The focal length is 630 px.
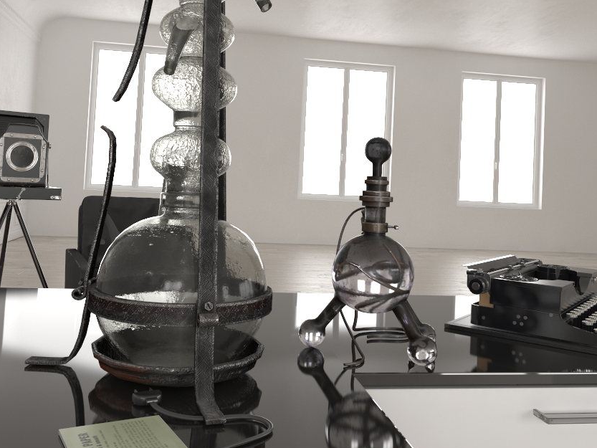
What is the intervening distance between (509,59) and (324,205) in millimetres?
4715

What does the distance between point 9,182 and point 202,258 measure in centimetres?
369

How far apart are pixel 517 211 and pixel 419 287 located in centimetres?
599

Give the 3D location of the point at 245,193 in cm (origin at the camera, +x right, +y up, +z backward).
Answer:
(-97, 57, -1156)

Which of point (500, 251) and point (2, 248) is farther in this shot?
point (500, 251)

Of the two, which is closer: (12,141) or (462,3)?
(12,141)

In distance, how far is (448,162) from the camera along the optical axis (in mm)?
12182

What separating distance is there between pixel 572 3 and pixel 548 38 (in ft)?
6.96

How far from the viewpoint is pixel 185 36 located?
70 centimetres

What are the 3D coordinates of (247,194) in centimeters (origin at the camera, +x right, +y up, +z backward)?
(-93, 54, -1158)

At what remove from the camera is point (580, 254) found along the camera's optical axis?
490 inches

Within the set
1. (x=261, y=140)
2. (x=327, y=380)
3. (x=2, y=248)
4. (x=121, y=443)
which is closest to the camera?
(x=121, y=443)

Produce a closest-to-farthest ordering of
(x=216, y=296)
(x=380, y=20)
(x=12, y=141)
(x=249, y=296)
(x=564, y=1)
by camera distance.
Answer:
1. (x=216, y=296)
2. (x=249, y=296)
3. (x=12, y=141)
4. (x=564, y=1)
5. (x=380, y=20)

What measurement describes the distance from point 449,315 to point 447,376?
1.30 ft

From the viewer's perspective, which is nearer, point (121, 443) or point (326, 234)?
point (121, 443)

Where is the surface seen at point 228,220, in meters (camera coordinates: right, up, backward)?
(-1.27, 0.07, -11.55)

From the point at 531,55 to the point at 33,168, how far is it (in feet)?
34.7

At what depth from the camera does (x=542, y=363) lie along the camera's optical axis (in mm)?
928

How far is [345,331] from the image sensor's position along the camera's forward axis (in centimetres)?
106

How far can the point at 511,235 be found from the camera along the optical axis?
12501 mm

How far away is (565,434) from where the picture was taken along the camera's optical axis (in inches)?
35.1

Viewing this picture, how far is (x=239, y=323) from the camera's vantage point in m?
0.74

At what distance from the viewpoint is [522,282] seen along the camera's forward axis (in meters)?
1.06
